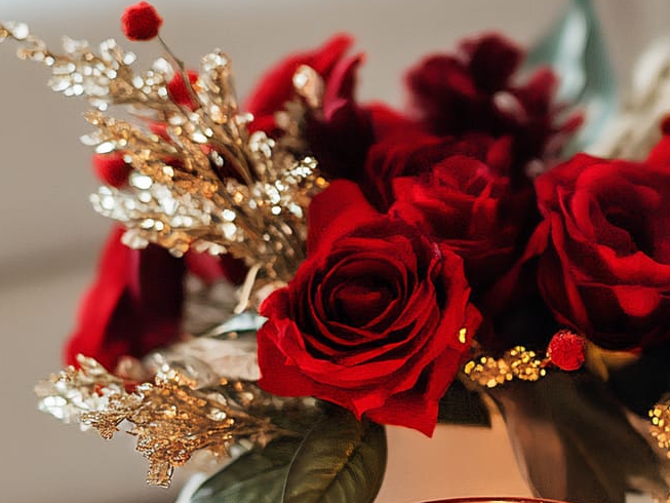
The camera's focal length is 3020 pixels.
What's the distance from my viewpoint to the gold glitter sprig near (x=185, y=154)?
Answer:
Maybe 92.6cm.
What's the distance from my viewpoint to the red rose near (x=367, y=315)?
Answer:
Maybe 85.5cm.
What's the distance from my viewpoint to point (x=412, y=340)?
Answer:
Maybe 85.3cm.
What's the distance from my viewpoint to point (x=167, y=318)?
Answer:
Maybe 103.0cm.
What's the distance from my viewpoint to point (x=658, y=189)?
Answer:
Maybe 92.2cm.
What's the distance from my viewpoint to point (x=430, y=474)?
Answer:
Maybe 94.9cm.
